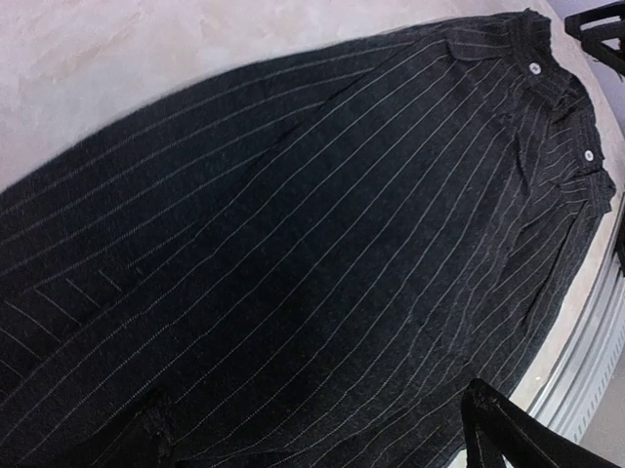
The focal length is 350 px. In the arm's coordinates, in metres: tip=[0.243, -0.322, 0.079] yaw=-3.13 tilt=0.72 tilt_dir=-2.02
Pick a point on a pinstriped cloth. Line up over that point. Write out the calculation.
Pinstriped cloth: at (270, 272)
Spot straight below the gripper: (284, 378)
Gap right in the image ~ -0.002 m
Gap up in the image ~ 0.043 m
Image right, in the arm's axes = (cos(yaw), sin(yaw)) = (cos(-3.13), sin(-3.13)) = (-1.000, -0.012)
Image up, in the arm's axes = (-sin(yaw), cos(yaw)) = (0.012, -1.000)
Move = gap right * image right + gap up * image up = -0.002 * (-1.000, -0.012) + 0.043 * (0.012, -1.000) = (0.003, -0.043) m
Goal = tip + move = (0.243, -0.322) + (0.003, -0.043) = (0.246, -0.365) m
Distance to move = sqrt(0.003**2 + (-0.043)**2) = 0.043 m
Lined up already (within 0.02 m)? 0.043 >= 0.02, so no
